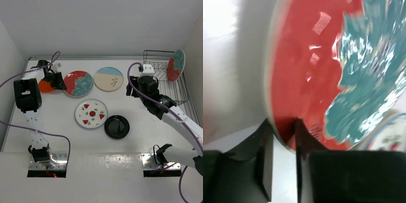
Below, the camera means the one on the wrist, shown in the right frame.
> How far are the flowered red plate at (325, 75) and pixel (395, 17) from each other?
The distance separating the flowered red plate at (325, 75) and pixel (395, 17) is roughly 96 mm.
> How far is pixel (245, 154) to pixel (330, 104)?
Pixel (330, 104) lies at a distance from pixel (245, 154) of about 114 mm.
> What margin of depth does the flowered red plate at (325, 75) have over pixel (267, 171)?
The depth gap between pixel (267, 171) and the farther flowered red plate at (325, 75) is 64 mm.
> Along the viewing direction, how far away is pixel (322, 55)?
Pixel (322, 55) sits 139 mm from the camera.
